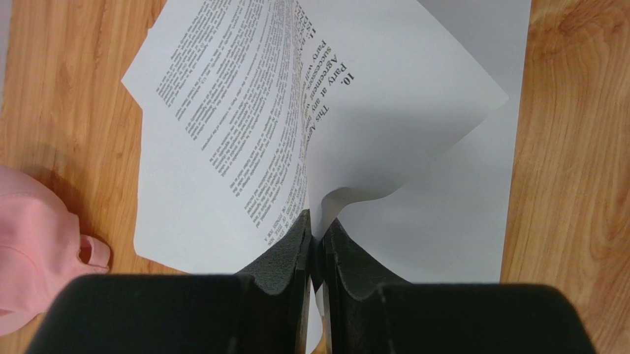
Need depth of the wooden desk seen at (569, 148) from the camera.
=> 15.3 cm, roughly.
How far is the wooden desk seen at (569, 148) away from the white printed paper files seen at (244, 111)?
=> Estimated: 20.1 cm.
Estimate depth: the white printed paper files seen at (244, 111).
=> 24.0 cm from the camera.
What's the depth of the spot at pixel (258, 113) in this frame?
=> Its depth is about 23.4 cm.
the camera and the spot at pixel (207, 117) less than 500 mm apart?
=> yes
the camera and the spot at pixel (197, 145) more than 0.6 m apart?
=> no
